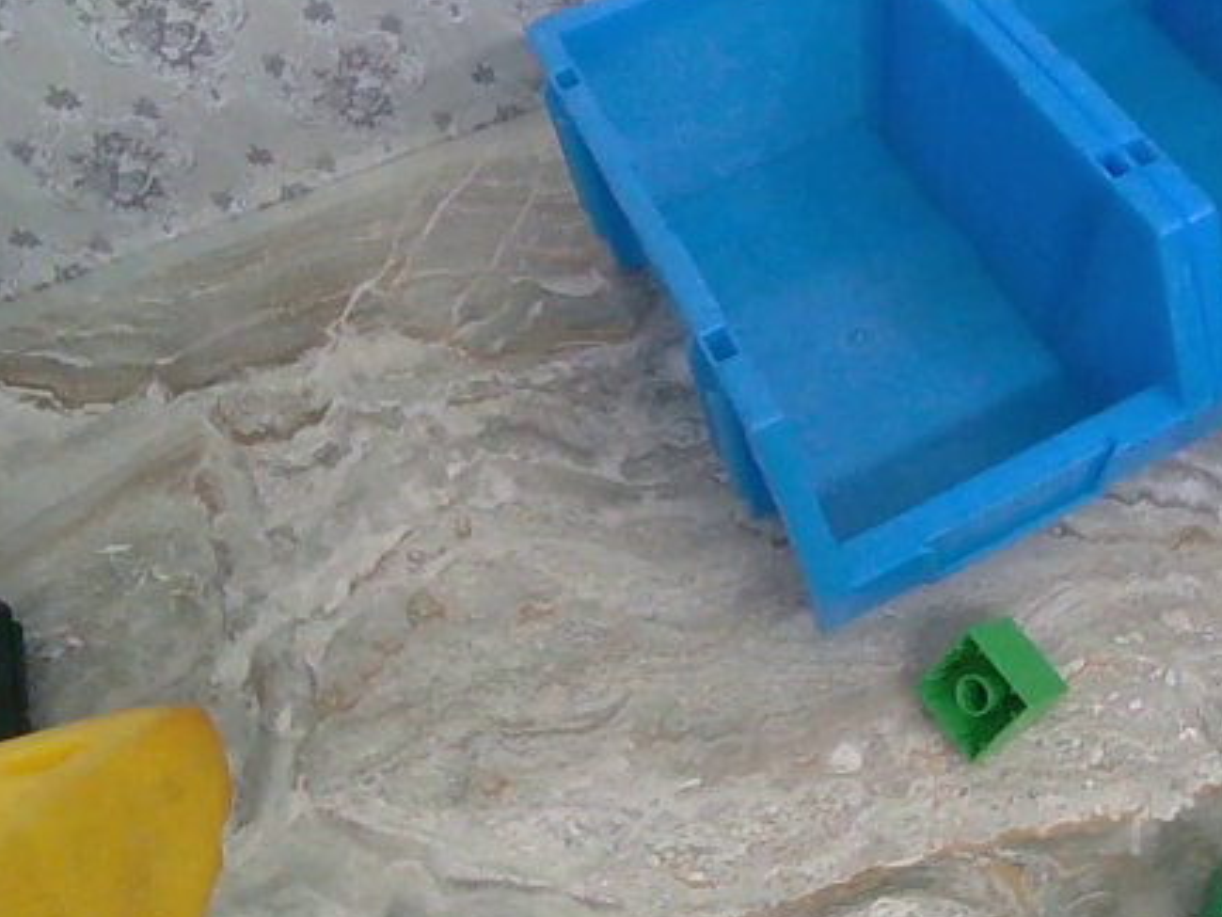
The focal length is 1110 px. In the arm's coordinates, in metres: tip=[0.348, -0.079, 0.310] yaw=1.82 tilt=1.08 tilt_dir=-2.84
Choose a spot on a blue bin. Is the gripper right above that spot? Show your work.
Blue bin: pixel (1020, 165)
Where the gripper would land: below the image
Error right in the image: about 0.072 m
Error up in the image: about 0.268 m
Image right, in the arm's axes = (cos(yaw), sin(yaw)) = (cos(1.82), sin(1.82)) = (-0.247, 0.969)
Image up, in the arm's axes = (-sin(yaw), cos(yaw)) = (-0.969, -0.247)
Move = error right * image right + error up * image up = 0.072 * (-0.247, 0.969) + 0.268 * (-0.969, -0.247) = (-0.277, 0.004) m
Goal = tip + move = (0.348, -0.079) + (-0.277, 0.004) = (0.071, -0.075) m
Length of the move = sqrt((-0.277)^2 + 0.004^2) = 0.277 m
Lined up (within 0.02 m)? 0.277 >= 0.02, so no
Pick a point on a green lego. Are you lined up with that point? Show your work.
Green lego: pixel (989, 687)
Where the gripper would land: below the image
Error right in the image: about 0.044 m
Error up in the image: about 0.096 m
Image right, in the arm's axes = (cos(yaw), sin(yaw)) = (cos(1.82), sin(1.82)) = (-0.247, 0.969)
Image up, in the arm's axes = (-sin(yaw), cos(yaw)) = (-0.969, -0.247)
Move = error right * image right + error up * image up = 0.044 * (-0.247, 0.969) + 0.096 * (-0.969, -0.247) = (-0.104, 0.019) m
Goal = tip + move = (0.348, -0.079) + (-0.104, 0.019) = (0.244, -0.060) m
Length of the move = sqrt((-0.104)^2 + 0.019^2) = 0.106 m
Lined up (within 0.02 m)? 0.106 >= 0.02, so no
